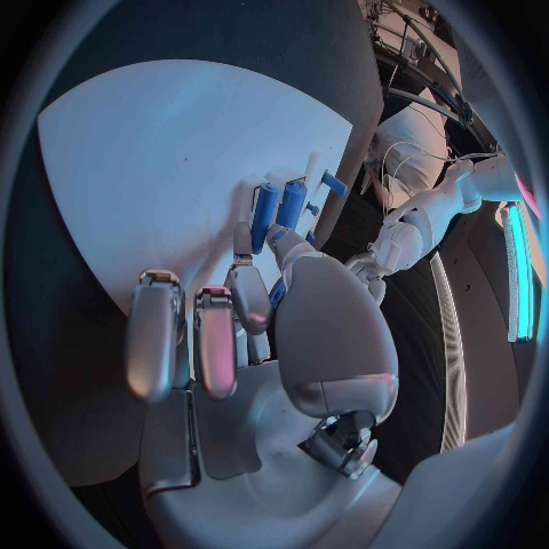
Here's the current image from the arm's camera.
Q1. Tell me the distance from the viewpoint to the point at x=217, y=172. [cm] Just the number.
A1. 8.9

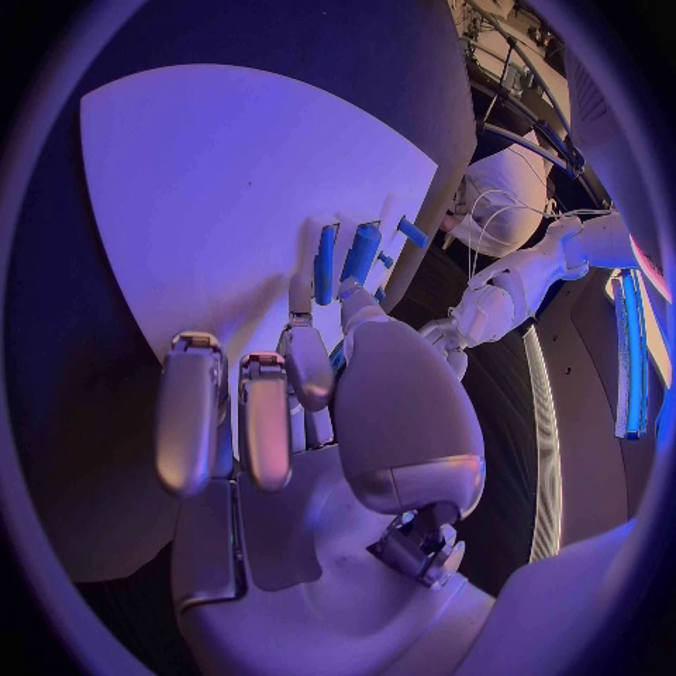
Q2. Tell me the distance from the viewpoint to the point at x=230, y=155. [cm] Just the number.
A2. 5.9

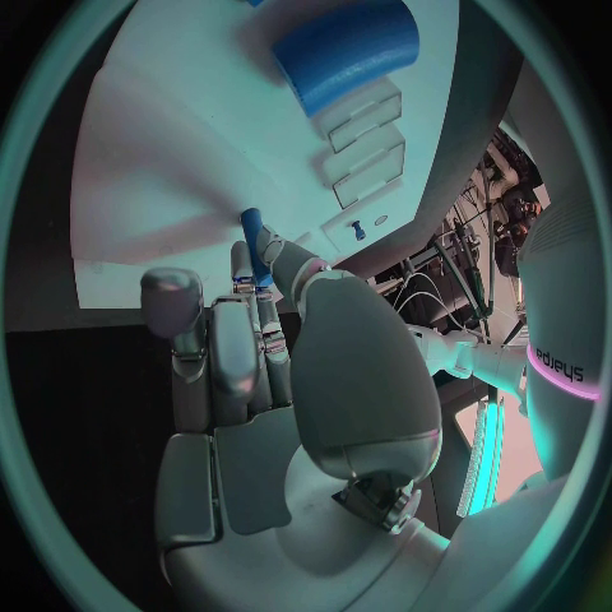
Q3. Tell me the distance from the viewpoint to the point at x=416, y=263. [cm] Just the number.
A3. 121.5

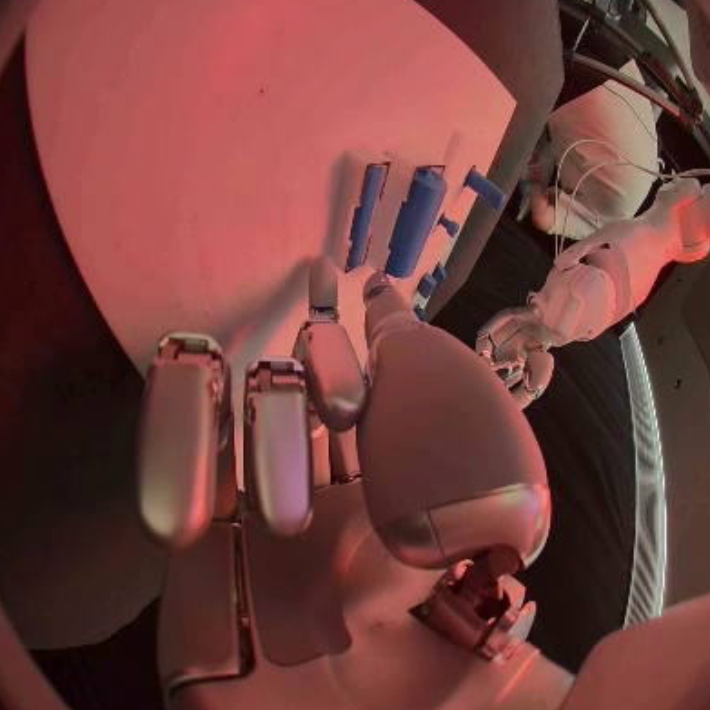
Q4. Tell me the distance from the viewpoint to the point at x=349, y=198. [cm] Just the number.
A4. 11.1

